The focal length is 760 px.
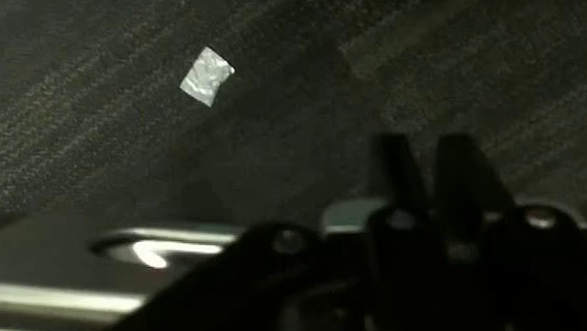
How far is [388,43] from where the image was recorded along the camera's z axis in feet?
3.421

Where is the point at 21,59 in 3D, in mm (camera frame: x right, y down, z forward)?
(-404, -158, 1143)

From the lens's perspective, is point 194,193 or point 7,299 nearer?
point 7,299

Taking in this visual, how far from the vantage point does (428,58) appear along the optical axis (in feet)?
3.404

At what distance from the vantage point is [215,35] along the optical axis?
3.562ft

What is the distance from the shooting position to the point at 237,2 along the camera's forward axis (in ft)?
3.505

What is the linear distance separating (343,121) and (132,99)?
12.34 inches

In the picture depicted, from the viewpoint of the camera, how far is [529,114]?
1028mm

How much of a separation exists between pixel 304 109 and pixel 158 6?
0.254 metres

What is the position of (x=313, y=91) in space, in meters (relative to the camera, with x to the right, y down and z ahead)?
(0.029, -0.105, 1.077)

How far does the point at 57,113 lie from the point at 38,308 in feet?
3.339

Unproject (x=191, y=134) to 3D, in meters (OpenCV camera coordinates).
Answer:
(-0.149, -0.045, 1.123)

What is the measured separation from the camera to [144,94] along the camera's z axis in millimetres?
1121

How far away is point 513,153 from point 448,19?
0.207m

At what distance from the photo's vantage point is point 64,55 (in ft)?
3.710

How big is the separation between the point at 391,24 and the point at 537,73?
20.9 centimetres

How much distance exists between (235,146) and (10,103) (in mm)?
348

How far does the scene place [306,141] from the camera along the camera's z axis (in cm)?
109.2

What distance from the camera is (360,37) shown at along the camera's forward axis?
1.048 m
